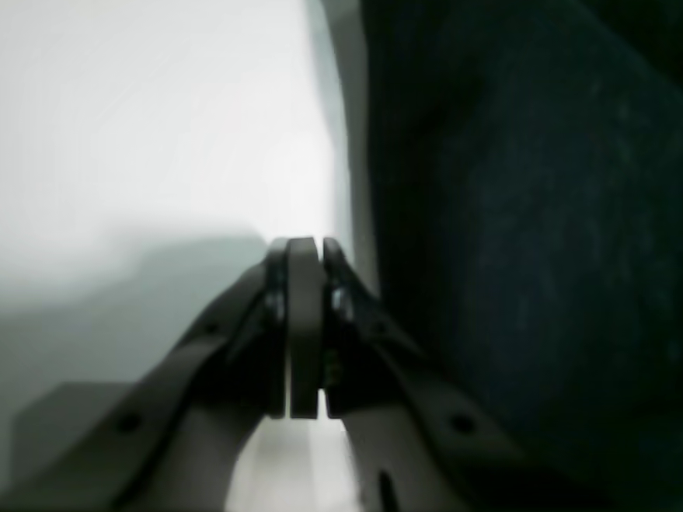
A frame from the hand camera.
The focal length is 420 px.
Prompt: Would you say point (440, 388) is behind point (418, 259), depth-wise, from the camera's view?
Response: No

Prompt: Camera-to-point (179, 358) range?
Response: 73 mm

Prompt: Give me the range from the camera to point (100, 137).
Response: 120 mm

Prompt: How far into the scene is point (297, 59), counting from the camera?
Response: 134 mm

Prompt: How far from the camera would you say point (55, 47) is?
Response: 120 mm

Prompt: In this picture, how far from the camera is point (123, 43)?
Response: 123 mm

